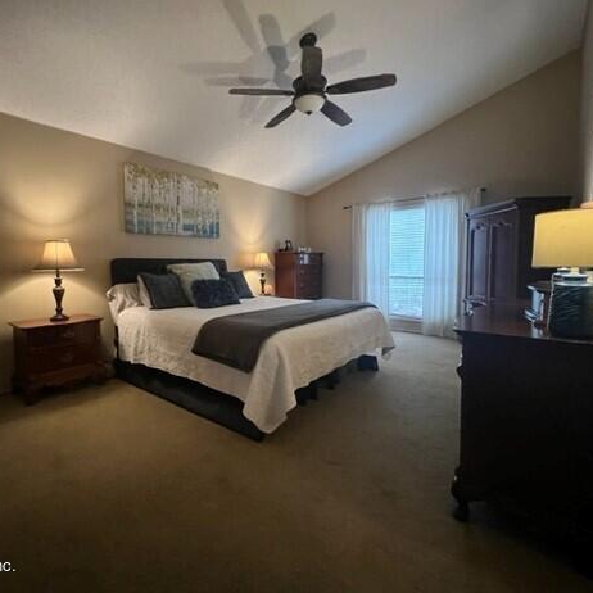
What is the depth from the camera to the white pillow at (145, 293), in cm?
337.9
